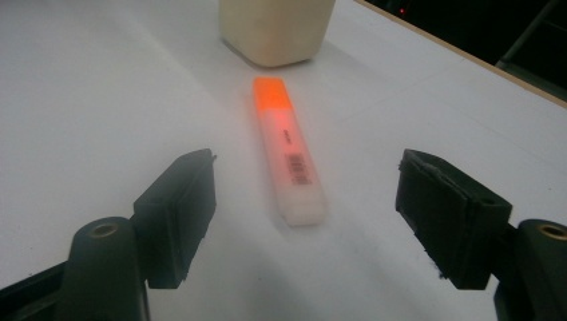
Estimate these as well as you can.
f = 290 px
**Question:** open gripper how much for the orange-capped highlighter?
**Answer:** 0.9 inches

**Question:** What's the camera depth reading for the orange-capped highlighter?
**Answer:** 5.7 inches

